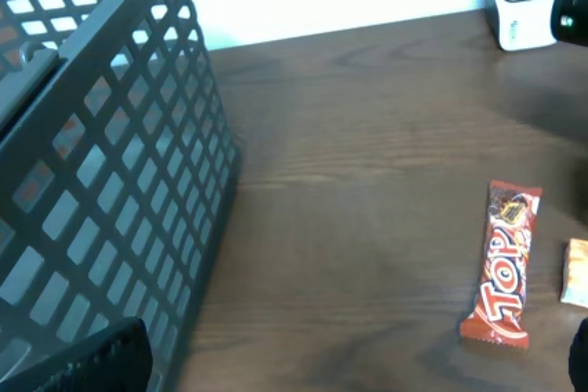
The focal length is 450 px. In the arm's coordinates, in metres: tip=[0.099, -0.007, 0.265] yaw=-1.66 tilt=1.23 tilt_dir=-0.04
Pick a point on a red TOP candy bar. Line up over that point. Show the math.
Red TOP candy bar: pixel (489, 326)
Going straight down, the gripper lands: below the picture
Gap right in the picture ≈ 0.074 m
Gap up in the picture ≈ 0.126 m
Picture right, in the arm's axes = (cos(yaw), sin(yaw)) = (cos(-1.66), sin(-1.66)) = (-0.089, -0.996)
Picture up, in the arm's axes = (-sin(yaw), cos(yaw)) = (0.996, -0.089)
Move = gap right × picture right + gap up × picture up = 0.074 × (-0.089, -0.996) + 0.126 × (0.996, -0.089) = (0.119, -0.085) m
Goal = tip + move = (0.099, -0.007) + (0.119, -0.085) = (0.218, -0.092) m
Length of the move = √(0.119² + (-0.085)²) = 0.146 m
Lined up before the move (within 0.02 m)? 0.146 ≥ 0.02, so no
